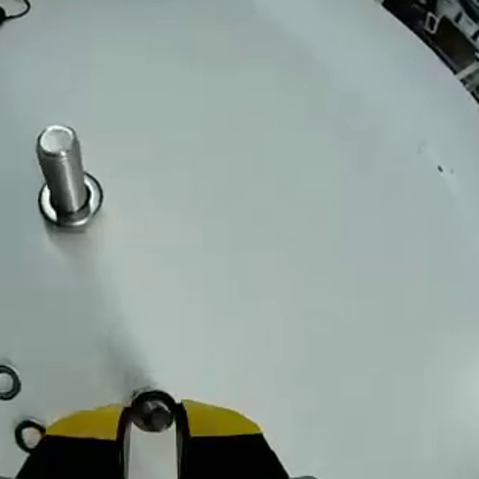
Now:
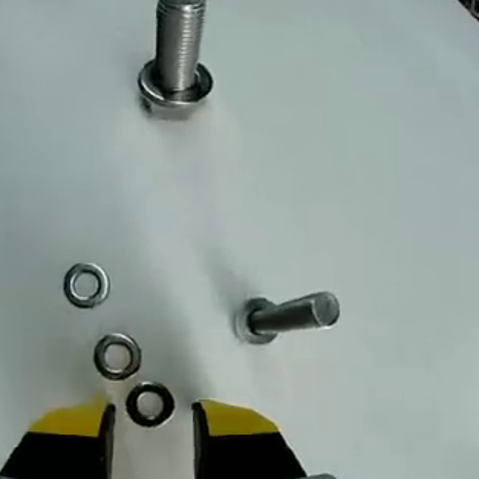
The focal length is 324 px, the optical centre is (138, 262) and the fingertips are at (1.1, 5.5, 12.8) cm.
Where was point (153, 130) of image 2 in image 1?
[55, 245]
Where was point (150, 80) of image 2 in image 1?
[48, 201]
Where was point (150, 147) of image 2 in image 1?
[52, 262]
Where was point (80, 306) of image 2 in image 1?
[1, 398]
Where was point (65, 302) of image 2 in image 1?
out of view
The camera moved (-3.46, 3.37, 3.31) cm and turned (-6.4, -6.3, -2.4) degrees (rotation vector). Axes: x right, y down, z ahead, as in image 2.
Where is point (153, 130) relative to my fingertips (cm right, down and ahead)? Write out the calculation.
In image 1: (55, 245)
Lens distortion: too large to triangulate
Depth ≈ 15.3 cm
Right of the camera ≈ 0.8 cm
Down from the camera ≈ -6.6 cm
Offset = (right, down, depth) − fingertips = (0.8, -6.6, 15.3) − (1.1, 5.5, 12.8) = (-0.3, -12.1, 2.5) cm
Would closing now pinch that exact spot? no
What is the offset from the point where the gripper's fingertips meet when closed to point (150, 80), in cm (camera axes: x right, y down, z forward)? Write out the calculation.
In image 1: (48, 201)
Lens distortion: too large to triangulate
Depth ≈ 14.1 cm
Right of the camera ≈ 0.6 cm
Down from the camera ≈ -9.0 cm
Offset = (right, down, depth) − fingertips = (0.6, -9.0, 14.1) − (1.1, 5.5, 12.8) = (-0.5, -14.5, 1.3) cm
Would closing now pinch that exact spot? no
